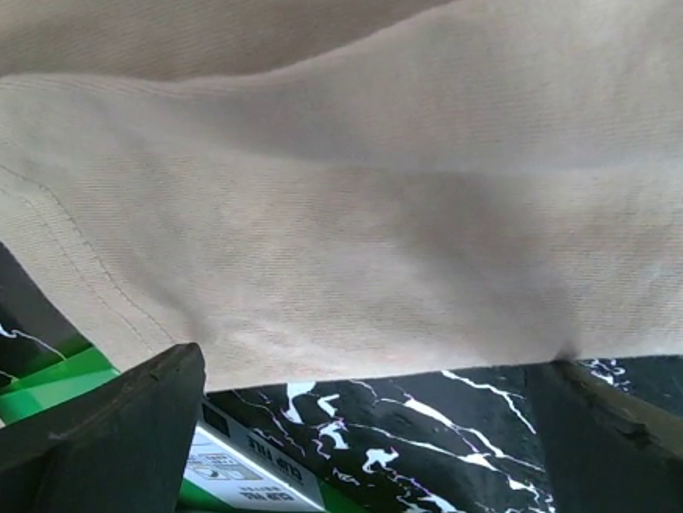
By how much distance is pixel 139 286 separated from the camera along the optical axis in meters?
0.147

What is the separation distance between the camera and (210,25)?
10.6 cm

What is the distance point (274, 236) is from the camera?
13.1cm

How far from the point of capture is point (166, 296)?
148 mm

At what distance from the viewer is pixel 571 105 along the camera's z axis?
0.086 meters

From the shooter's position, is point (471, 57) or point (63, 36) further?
point (63, 36)

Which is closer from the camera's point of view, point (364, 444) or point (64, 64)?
point (64, 64)

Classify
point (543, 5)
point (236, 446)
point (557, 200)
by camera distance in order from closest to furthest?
point (543, 5), point (557, 200), point (236, 446)

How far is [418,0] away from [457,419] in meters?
0.125

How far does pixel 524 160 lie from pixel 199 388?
0.304 feet

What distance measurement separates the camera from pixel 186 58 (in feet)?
0.365

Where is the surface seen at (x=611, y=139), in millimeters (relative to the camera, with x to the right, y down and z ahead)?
(40, -17, 89)

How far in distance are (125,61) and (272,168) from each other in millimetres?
32

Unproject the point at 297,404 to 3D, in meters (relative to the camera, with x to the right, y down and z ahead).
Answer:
(-0.014, 0.047, 0.195)

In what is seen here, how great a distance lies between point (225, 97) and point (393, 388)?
0.109m

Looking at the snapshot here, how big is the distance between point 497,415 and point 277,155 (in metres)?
0.107

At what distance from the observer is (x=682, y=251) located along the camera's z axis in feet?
0.366

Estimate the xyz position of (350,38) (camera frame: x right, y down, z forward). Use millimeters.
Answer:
(2, -36, 101)

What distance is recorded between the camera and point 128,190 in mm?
128

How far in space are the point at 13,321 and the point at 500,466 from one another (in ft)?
0.539

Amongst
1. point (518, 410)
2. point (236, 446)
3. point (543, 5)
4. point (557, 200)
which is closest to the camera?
point (543, 5)

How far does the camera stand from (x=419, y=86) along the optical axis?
0.088 m

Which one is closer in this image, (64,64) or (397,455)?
(64,64)
